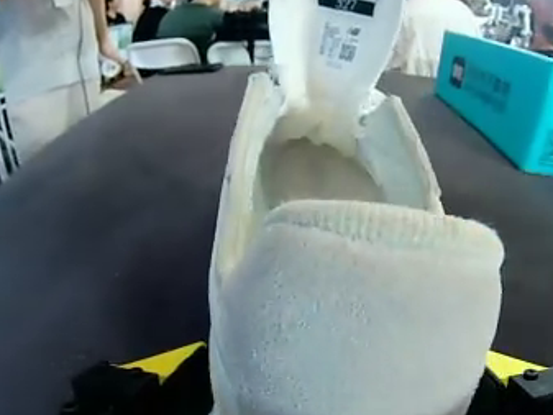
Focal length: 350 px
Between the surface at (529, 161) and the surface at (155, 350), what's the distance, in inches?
Approximately 16.2 inches.
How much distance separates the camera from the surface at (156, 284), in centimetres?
Approximately 20.2 centimetres.
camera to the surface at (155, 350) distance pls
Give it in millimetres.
Approximately 161 millimetres.
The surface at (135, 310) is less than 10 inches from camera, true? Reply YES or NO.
YES.
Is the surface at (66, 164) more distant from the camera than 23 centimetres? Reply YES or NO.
YES.
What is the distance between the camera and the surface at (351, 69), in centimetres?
Approximately 17.0 centimetres.
